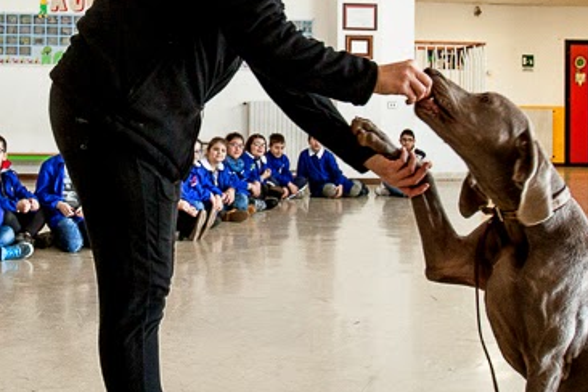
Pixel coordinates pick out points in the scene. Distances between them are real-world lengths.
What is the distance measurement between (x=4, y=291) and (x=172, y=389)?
175 centimetres

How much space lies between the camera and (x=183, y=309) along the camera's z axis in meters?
3.59

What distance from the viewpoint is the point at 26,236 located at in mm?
5171

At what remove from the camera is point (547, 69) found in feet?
50.3

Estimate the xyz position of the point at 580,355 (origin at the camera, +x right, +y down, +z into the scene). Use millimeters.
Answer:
(554, 308, 1730)

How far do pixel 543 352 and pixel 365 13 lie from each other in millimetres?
9224

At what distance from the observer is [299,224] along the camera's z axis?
6.80 m

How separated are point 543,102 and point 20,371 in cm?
1395

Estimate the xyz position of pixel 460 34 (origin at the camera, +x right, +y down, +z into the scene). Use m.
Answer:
(2.87, -2.83, 14.91)

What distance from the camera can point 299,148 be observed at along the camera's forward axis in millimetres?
10857

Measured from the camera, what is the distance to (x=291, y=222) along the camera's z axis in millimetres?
6910

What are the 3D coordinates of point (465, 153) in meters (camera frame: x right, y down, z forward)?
(0.32, -0.08, 1.65)

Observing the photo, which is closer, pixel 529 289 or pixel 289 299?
pixel 529 289

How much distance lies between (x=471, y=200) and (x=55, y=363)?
1.56m

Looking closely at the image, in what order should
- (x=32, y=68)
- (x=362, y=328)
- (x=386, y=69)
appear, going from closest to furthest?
(x=386, y=69) → (x=362, y=328) → (x=32, y=68)

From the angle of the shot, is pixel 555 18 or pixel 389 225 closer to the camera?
pixel 389 225

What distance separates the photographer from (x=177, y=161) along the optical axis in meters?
1.64

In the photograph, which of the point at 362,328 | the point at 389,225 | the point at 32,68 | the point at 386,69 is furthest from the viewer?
the point at 32,68

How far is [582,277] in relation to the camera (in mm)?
1692

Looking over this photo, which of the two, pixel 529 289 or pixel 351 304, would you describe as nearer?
pixel 529 289

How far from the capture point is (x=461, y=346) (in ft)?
10.2

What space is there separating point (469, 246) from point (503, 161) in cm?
24

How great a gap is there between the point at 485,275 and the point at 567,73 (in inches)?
571
